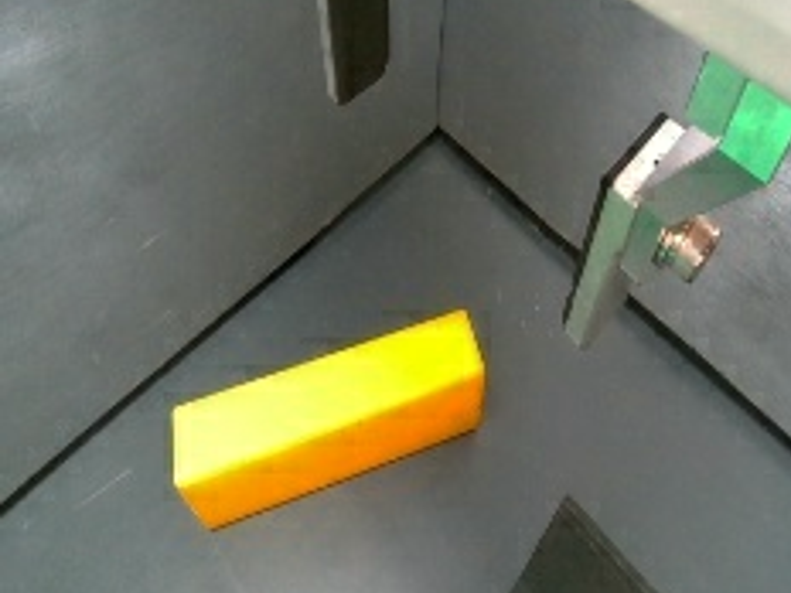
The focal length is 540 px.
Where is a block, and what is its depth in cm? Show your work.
Position in the image: (250, 448)
Edges: (176, 474), (482, 367)
Apparent size = sqrt((482 - 176)^2 + (474 - 367)^2) = 324 px
True size ≈ 14.8 cm
Depth = focal length * true size / apparent size = 540 * 14.8 / 324 = 24.7 cm
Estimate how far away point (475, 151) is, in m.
0.39
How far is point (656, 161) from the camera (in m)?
0.11
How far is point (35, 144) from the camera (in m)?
0.28
